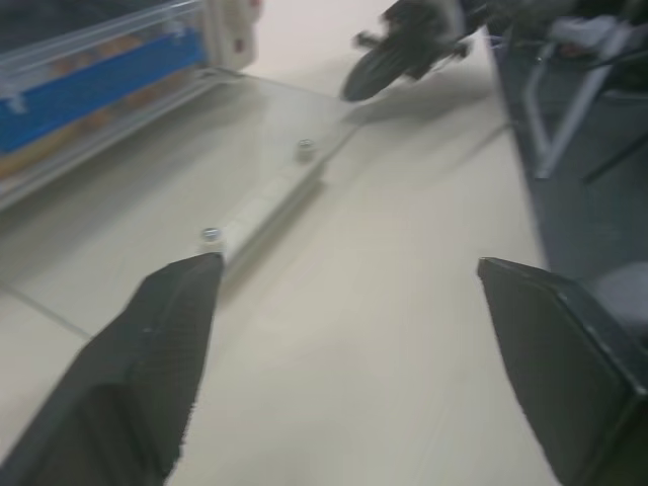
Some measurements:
distance from camera to the point at (349, 136)? Round it. Use a full sentence.
Answer:
The range from the camera to the point at (349, 136) is 32cm.
What depth does the camera see the point at (443, 437) at? Round it. Use a full sentence.
Answer:
Measured from the camera, the point at (443, 437) is 16cm away.
Which is nearest the camera out of the point at (152, 456) and the point at (294, 282)? Use a full sentence.
Answer:
Between the point at (152, 456) and the point at (294, 282), the one more in the foreground is the point at (152, 456).
I'm trying to figure out how much farther back the point at (228, 50) is than the point at (142, 440). Any idea? Round it. Use a full sentence.
Answer:
Measured from the camera, the point at (228, 50) sits behind the point at (142, 440) by 24cm.
The point at (281, 243) — depth? Round it. Use a full sentence.
Answer:
Relative to the camera, the point at (281, 243) sits at a depth of 23cm.
How far is it from the point at (142, 440) over to the point at (349, 136)? Round it. Use a full sentence.
Answer:
The Euclidean distance from the point at (142, 440) to the point at (349, 136) measures 28cm.
